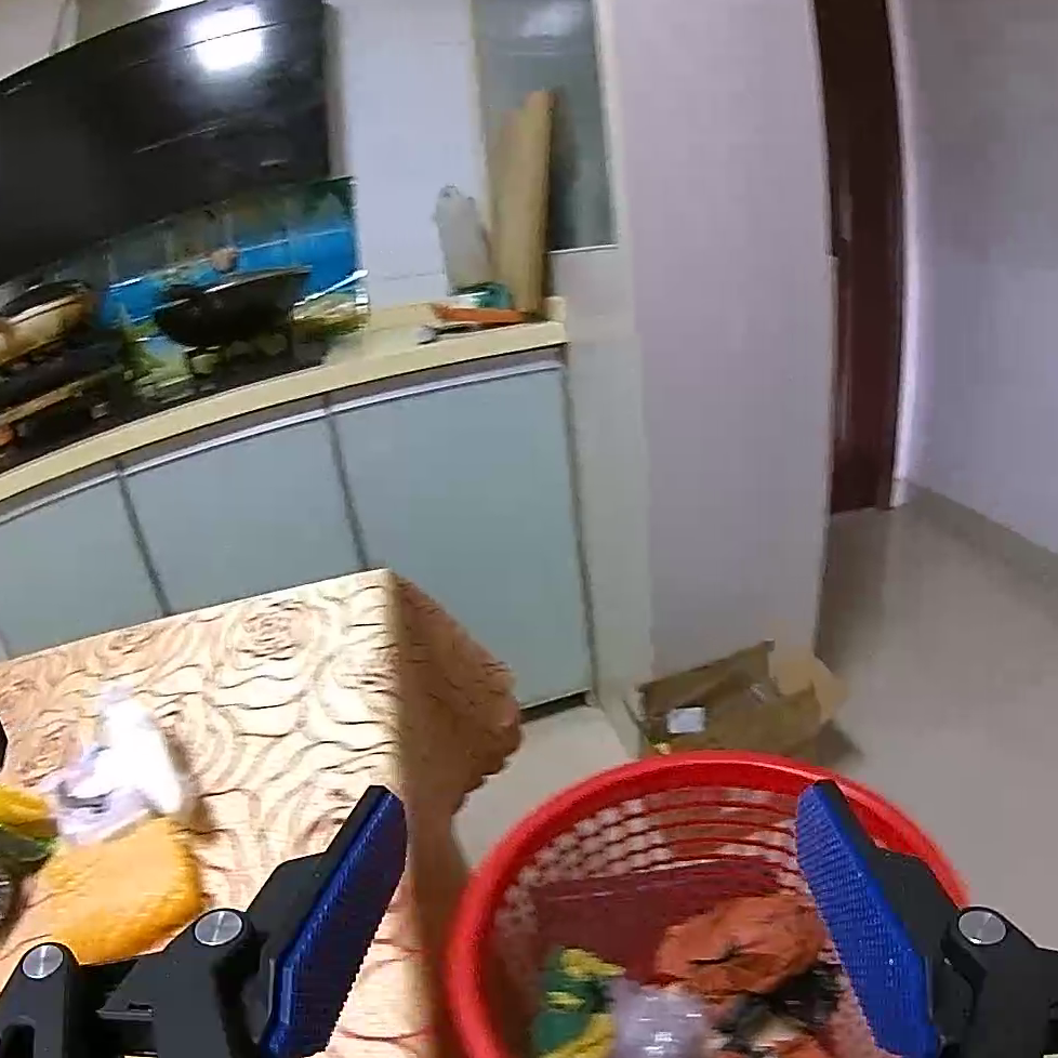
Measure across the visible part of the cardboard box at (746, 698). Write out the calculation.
Real size ≈ 33.2 cm
Opposite edges: (638, 697), (843, 699)
Size in the image = √((843 − 638)² + (699 − 697)²) = 205 px
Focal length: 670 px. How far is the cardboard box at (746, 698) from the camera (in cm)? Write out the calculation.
Distance from the camera = focal length × real size ÷ size in the image = 670 × 33.2 ÷ 205 = 108.5 cm
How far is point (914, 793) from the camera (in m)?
1.120
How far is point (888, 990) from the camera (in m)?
0.072
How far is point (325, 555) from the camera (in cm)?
102.5
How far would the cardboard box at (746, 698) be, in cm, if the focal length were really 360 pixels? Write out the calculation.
Distance from the camera = focal length × real size ÷ size in the image = 360 × 33.2 ÷ 205 = 58.3 cm
